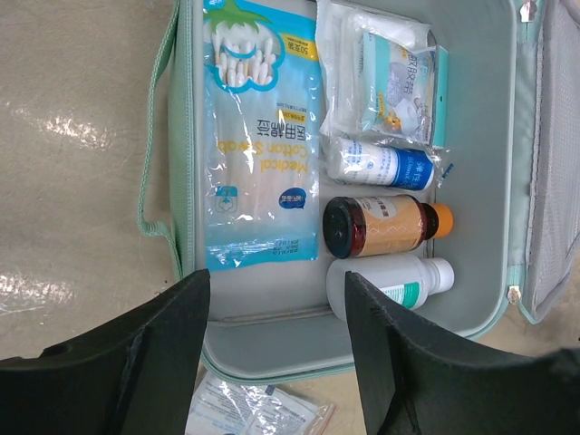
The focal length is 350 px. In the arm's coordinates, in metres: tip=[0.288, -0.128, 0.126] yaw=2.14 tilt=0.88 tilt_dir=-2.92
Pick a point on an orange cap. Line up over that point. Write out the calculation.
Orange cap: at (444, 213)
Where the gripper would land: (227, 252)
Offset right in the image ≈ 0.168 m
Offset up in the image ≈ 0.027 m
Image right, in the arm's axes = (cos(yaw), sin(yaw)) = (cos(2.14), sin(2.14)) = (-0.539, 0.842)
Image up, in the arm's axes = (-sin(yaw), cos(yaw)) = (-0.842, -0.539)
Move = offset right × image right + offset up × image up = 0.168 × (-0.539, 0.842) + 0.027 × (-0.842, -0.539) = (-0.113, 0.127) m
Target = tip + move = (0.288, -0.128) + (-0.113, 0.127) = (0.175, -0.001) m
Length of the move = √((-0.113)² + 0.127²) = 0.170 m
Already lined up (within 0.02 m)? 0.170 ≥ 0.02, so no
